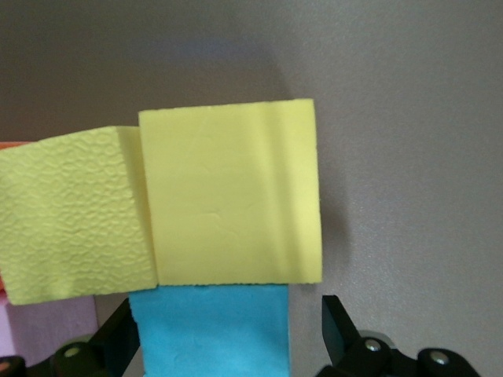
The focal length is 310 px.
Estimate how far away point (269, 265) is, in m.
0.105
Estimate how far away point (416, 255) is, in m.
0.162
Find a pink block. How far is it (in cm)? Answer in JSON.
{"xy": [34, 330], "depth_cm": 13.3}
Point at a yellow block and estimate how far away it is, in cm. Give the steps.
Position in the image: (231, 169)
Edge pixels: (226, 105), (236, 282)
Apparent span = sqrt((236 - 226)^2 + (282 - 105)^2) = 177 px
True span ≈ 6.0 cm
Depth = focal length * true span / apparent span = 310 * 6.0 / 177 = 10.5 cm
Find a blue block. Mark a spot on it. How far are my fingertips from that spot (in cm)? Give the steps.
Where the fingertips would meet: pixel (233, 300), depth ≈ 16.4 cm
Blue block: pixel (214, 330), depth ≈ 11.1 cm
Ahead = object depth - fingertip depth = 11.1 - 16.4 = -5.3 cm
Right of the fingertips ≈ -0.3 cm
Down from the fingertips ≈ -0.8 cm
Total distance = sqrt(ahead^2 + right^2 + down^2) = sqrt((-5.3)^2 + (-0.3)^2 + (-0.8)^2) = 5.4 cm
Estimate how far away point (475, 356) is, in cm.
16.8
